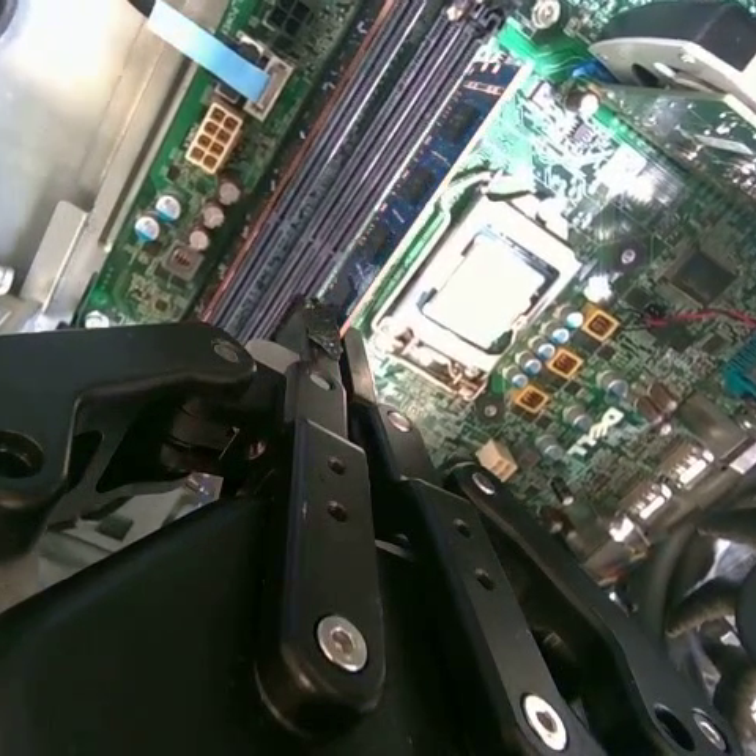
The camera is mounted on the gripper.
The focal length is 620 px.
Prompt: If you measured the processor socket with a tape, what would you get along its longest side?
Response: around 0.067 metres

Prompt: Please give distance of the dark blue-green ram stick at pixel (432, 166) from the processor socket at pixel (484, 287).
Response: around 0.047 metres

Prompt: Range to the processor socket?
Response: around 0.218 metres

